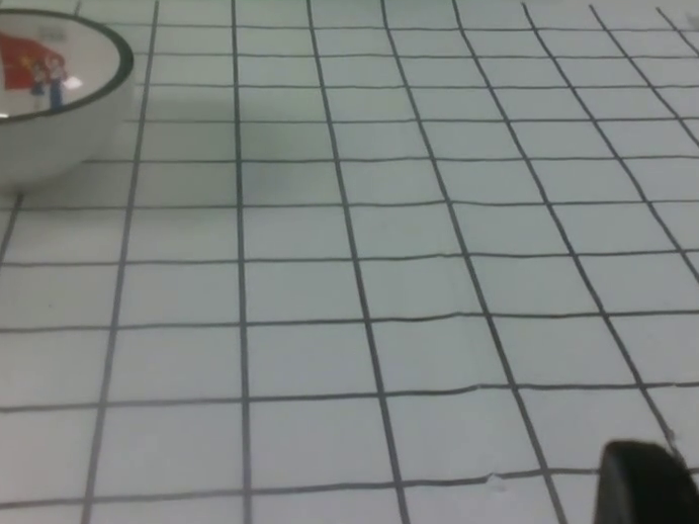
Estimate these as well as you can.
Operator: i need the depth for pixel x=57, y=463
Robot: ~27.9cm.
Operator: whether pixel x=486, y=317 is farther from the viewer than pixel x=293, y=70
Robot: Nope.
Operator: Of pixel x=154, y=189 and pixel x=335, y=496, which is a longer way from the camera?
Robot: Pixel x=154, y=189.
Operator: Checking: how far is pixel x=486, y=317 from pixel x=335, y=496?
Robot: ~10.6cm.
Operator: Guess how far pixel x=385, y=371 is from the lens.
Robot: ~32.4cm.
Operator: I want to know how far pixel x=269, y=47 is from the camera.
Robot: ~52.4cm.
